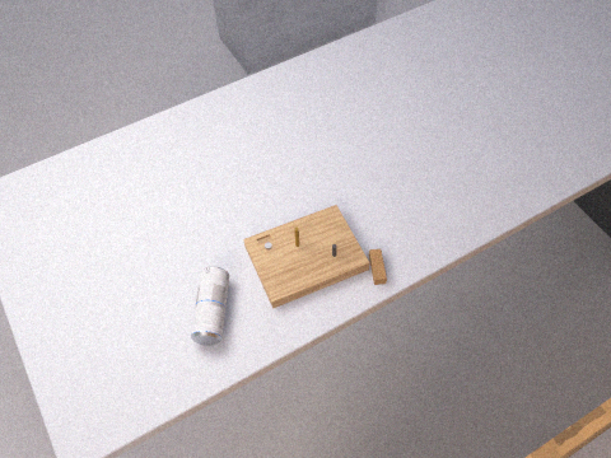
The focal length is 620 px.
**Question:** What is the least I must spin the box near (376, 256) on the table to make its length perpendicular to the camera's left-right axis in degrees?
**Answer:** 3

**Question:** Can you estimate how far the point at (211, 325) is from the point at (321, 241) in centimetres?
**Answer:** 26

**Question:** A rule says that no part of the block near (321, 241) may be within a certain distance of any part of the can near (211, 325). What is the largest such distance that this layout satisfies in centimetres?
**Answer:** 5

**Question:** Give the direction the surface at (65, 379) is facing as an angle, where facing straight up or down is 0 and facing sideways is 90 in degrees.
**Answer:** 0

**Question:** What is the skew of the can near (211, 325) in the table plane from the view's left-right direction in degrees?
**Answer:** 87

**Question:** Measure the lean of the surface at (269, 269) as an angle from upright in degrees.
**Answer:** 90

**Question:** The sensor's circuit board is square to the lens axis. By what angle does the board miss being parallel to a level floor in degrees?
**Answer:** 33

